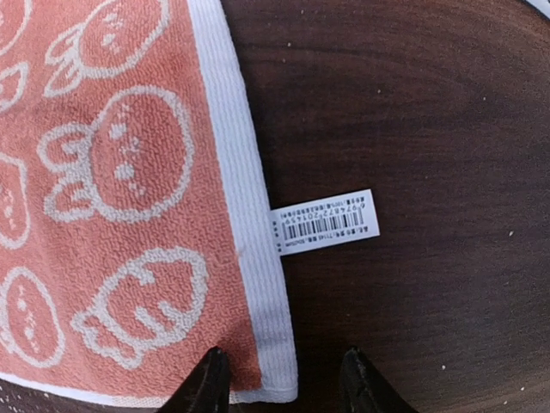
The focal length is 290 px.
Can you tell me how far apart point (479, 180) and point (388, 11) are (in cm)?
7.4

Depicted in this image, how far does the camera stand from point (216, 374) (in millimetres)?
74

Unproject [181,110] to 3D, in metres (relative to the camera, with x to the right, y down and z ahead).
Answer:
(-0.034, -0.032, 0.093)

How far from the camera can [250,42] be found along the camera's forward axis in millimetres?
95

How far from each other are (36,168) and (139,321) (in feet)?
0.259

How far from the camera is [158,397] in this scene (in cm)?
9.0

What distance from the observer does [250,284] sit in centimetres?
9.1

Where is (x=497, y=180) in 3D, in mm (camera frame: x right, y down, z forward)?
(84, -9, 91)

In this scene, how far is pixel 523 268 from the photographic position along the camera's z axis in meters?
0.090

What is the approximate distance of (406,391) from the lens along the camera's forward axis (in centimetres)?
9.2

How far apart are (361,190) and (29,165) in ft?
0.449

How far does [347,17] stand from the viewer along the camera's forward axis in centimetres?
9.3

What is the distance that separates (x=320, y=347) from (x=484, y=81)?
4.77 inches

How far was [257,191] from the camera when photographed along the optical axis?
0.092 metres
